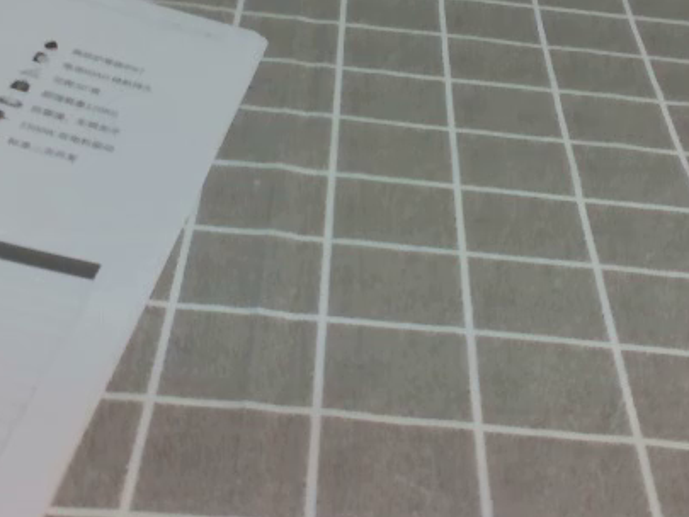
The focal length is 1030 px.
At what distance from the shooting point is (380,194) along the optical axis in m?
0.389

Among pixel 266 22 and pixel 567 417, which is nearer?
pixel 567 417

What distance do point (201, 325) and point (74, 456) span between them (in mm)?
61

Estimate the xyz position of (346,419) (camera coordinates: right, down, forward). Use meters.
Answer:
(0.001, 0.048, 0.306)

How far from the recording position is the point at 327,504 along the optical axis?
0.929 ft

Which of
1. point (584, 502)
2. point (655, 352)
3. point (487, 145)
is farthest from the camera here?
point (487, 145)

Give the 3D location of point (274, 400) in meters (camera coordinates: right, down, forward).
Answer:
(-0.021, 0.042, 0.308)

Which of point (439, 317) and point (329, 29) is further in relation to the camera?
point (329, 29)

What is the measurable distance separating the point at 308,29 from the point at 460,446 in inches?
9.52

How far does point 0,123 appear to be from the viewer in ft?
1.266

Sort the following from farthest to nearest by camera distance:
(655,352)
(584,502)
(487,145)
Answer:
1. (487,145)
2. (655,352)
3. (584,502)

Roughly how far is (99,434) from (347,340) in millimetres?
83

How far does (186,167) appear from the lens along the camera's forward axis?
15.13 inches

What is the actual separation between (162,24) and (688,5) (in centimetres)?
27.8

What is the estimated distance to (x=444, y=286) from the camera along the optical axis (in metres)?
0.355

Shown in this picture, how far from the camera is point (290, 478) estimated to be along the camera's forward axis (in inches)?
11.33

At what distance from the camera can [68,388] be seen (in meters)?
0.299

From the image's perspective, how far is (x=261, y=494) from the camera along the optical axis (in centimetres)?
28.3

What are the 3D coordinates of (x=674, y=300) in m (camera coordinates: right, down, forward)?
(0.117, 0.015, 0.365)

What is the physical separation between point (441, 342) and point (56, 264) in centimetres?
12.7

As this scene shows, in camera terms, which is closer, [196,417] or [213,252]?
[196,417]

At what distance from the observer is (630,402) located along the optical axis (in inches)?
12.79

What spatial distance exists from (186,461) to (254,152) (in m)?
0.147
